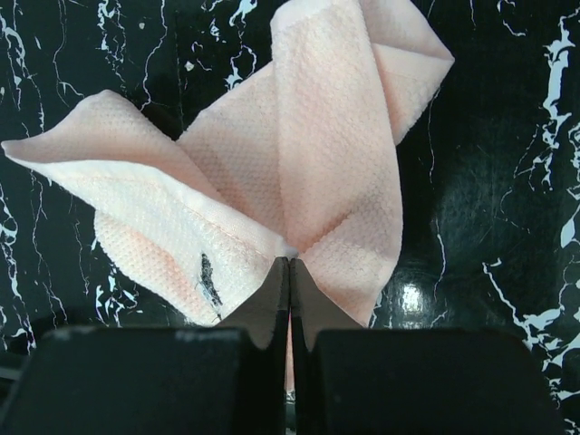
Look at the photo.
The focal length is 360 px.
the camera and the surface at <0, 289> less than 79cm apart? True or false? True.
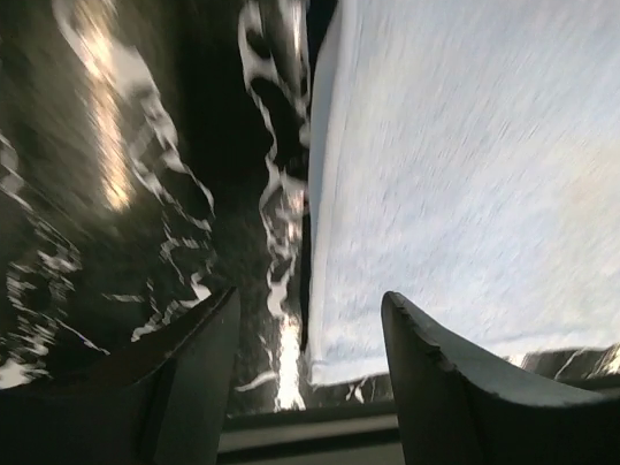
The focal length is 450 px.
the camera and the surface at <411, 130> less than 40cm apart? True or false? True.
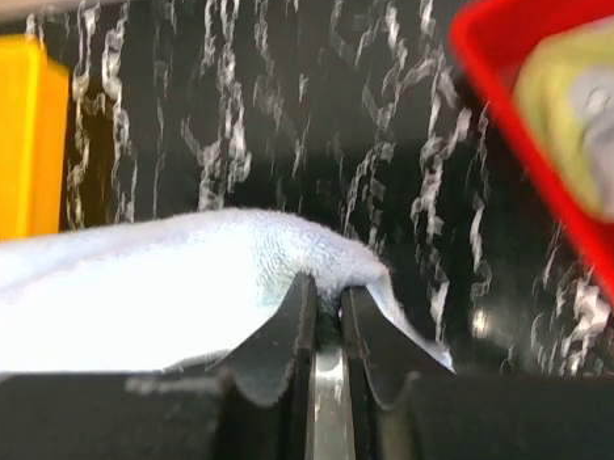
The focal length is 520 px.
the camera and the surface at <252, 144> less than 87cm apart? True or false? True.
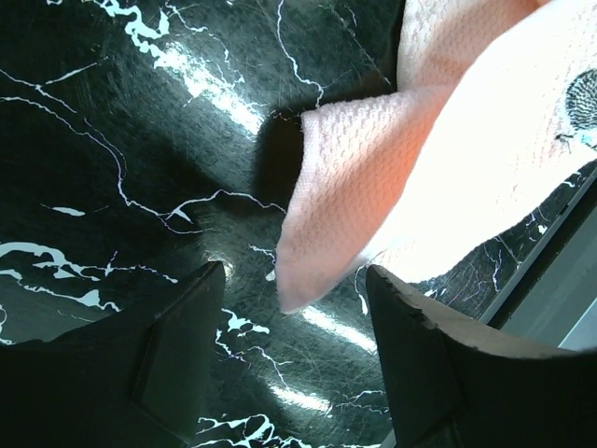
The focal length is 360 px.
the camera and the surface at <429, 357> less than 10cm apart? True or false? True.
